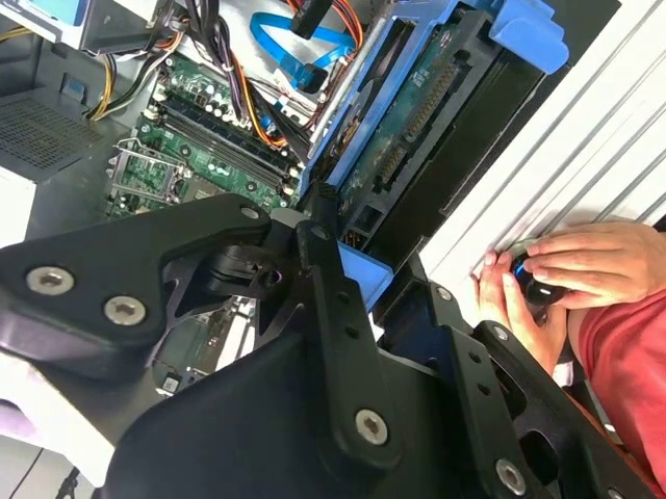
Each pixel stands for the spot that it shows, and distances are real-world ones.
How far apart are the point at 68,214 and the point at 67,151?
0.065 m

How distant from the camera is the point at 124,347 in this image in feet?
0.201

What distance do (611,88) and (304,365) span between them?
17.86 inches

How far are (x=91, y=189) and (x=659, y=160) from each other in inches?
22.71

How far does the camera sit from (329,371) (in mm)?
69

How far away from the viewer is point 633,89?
0.393 metres

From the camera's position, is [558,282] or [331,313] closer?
[331,313]

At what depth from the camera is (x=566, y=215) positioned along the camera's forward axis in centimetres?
46.2

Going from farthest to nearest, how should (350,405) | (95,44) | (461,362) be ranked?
(95,44) > (461,362) > (350,405)

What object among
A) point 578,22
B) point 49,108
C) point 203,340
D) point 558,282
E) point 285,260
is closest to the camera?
point 285,260

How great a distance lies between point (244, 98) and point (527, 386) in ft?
1.024

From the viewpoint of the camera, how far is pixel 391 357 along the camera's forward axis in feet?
0.298

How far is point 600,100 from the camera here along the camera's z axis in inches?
15.70

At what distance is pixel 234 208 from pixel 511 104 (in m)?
0.078

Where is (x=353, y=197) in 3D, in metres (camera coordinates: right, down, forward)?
(0.007, -0.017, 0.139)

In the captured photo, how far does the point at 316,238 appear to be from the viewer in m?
0.110

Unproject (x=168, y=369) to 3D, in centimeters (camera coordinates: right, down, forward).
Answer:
(-15.8, 11.9, 40.0)

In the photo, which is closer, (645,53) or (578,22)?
(578,22)

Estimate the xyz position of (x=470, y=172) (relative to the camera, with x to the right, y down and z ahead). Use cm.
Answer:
(4.1, -2.2, 12.0)

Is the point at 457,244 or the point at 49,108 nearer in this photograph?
the point at 49,108

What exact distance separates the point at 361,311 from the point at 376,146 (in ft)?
0.220

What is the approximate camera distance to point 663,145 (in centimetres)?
41.7

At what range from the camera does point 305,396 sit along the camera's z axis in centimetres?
7.1
